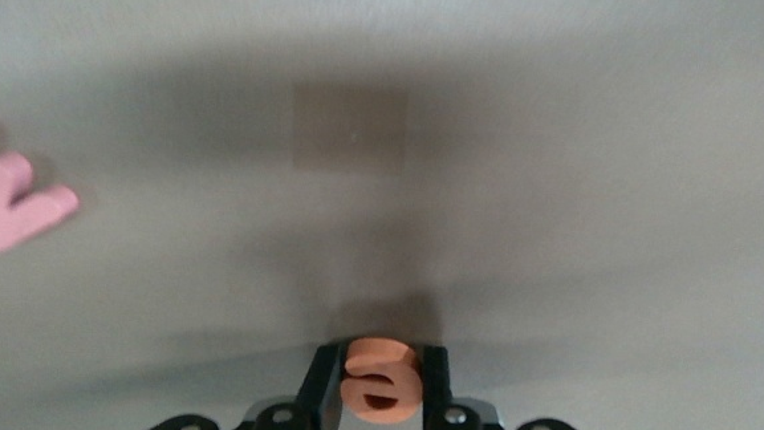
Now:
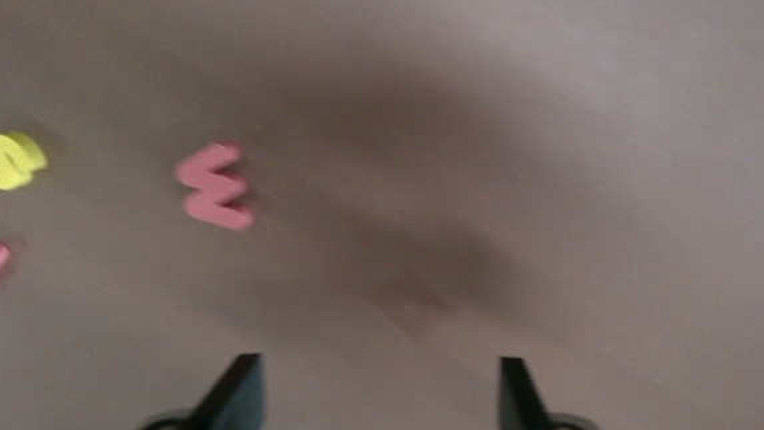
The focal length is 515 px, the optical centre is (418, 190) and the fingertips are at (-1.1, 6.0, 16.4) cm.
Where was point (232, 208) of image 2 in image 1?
[36, 196]
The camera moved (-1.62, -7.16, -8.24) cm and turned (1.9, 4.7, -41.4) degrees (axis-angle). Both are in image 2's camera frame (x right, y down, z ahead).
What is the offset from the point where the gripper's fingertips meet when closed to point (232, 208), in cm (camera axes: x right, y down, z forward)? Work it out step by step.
Same point in image 1: (36, 196)
Lens distortion: small
Corrected for the turn = (36, 196) rotated by (-1.9, -4.7, 41.4) degrees = (66, -71)
Parallax in y = -71 - 208 = -279 px
Pixels from centre = -71 - 190 = -261 px
Depth = (focal length · move down - pixels from centre · move ahead) / parallax = (515 · (-7.16) - (-261) · (-8.24)) / (-279) = (-3687.4 - 2150.64) / (-279) = -5838.04 / (-279) = 20.9 cm
Right of the camera = (x - centre x) · depth / focal length = (232 - 418) · 20.9 / 515 = -7.5 cm
Down from the camera = (y - centre y) · depth / focal length = (208 - 190) · 20.9 / 515 = 0.7 cm
From the fingertips = (right, down, depth) - fingertips = (-7.5, 0.7, 20.9) - (-1.1, 6.0, 16.4) = (-6.4, -5.3, 4.5) cm
Between the fingers? no
